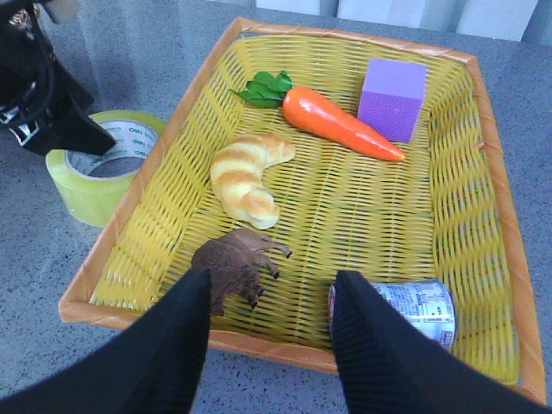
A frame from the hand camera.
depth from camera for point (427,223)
15 in
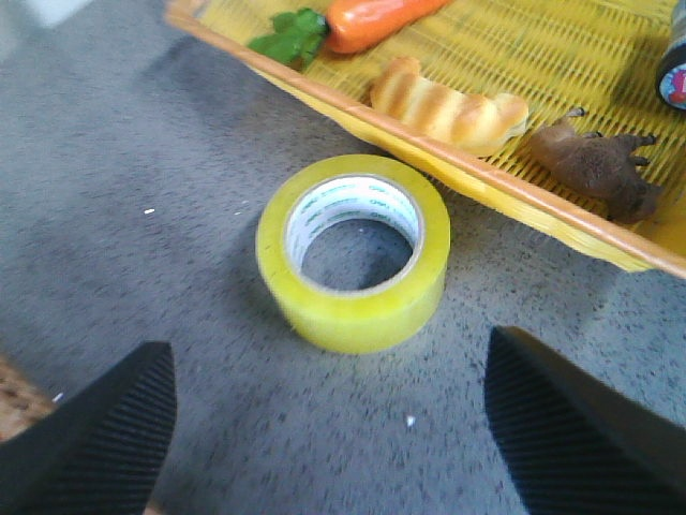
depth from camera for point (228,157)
15 in
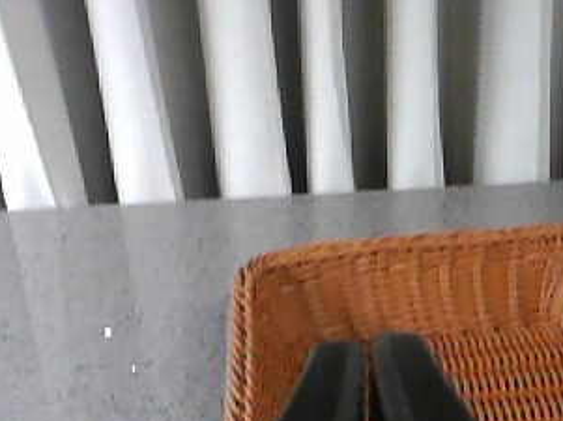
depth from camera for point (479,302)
22 in
